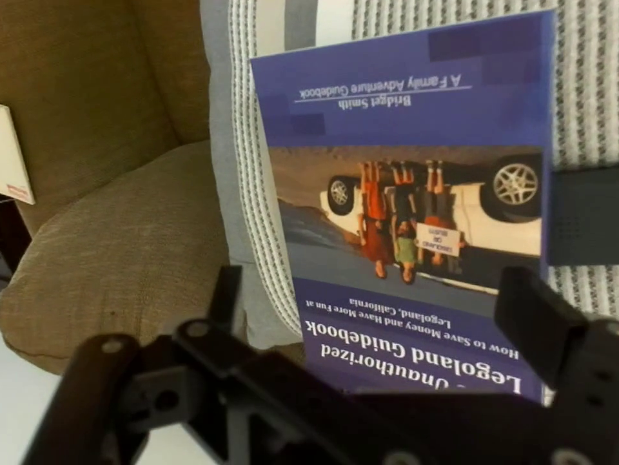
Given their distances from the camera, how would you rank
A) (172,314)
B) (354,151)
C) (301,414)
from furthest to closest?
(172,314) > (354,151) > (301,414)

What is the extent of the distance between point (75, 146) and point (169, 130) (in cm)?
20.7

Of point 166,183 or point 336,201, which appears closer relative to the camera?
point 336,201

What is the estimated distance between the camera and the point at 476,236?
240mm

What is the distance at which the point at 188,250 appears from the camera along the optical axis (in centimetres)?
69.3

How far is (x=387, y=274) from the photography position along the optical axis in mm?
281

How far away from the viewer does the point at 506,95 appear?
0.20 metres

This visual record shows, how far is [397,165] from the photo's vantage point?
0.815 feet

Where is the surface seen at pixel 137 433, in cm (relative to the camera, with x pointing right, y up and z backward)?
(-4.0, -4.7, -10.7)

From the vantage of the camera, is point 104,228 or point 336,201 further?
point 104,228

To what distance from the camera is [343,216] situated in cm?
28.3

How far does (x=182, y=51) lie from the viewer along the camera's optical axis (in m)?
0.90

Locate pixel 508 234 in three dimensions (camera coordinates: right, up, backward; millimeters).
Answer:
(93, -1, -230)

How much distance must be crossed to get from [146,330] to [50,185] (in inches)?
15.67

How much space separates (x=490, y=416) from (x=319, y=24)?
9.75 inches

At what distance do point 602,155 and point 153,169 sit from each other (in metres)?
0.80

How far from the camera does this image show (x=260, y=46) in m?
0.31

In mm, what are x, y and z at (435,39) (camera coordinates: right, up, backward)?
(55, 84, -211)

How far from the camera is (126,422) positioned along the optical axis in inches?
3.63

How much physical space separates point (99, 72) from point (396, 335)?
0.82 metres

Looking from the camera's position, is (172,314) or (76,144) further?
(76,144)

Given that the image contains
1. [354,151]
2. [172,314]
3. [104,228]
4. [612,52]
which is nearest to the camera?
[612,52]

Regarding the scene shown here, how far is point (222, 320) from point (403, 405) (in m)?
0.05
